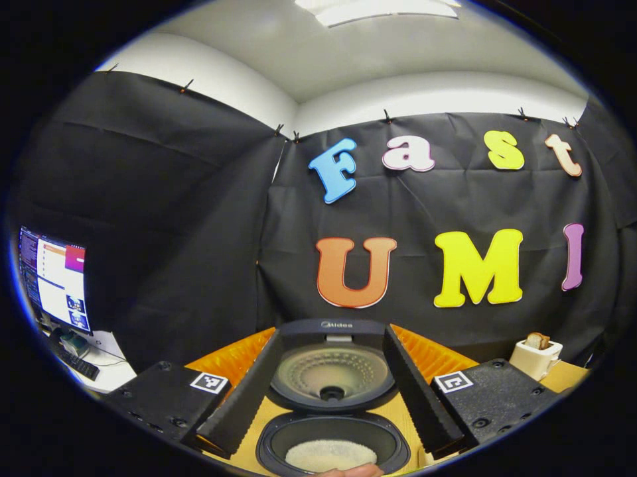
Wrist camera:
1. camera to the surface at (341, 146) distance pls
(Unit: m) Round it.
0.96 metres.
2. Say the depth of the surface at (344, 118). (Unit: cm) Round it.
121 centimetres.
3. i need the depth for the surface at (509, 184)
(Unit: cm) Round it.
54 centimetres.
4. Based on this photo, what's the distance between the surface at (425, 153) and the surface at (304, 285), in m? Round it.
0.80 metres.
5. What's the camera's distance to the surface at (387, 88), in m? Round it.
1.11 metres.
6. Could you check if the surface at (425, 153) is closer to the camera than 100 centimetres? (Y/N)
Y.
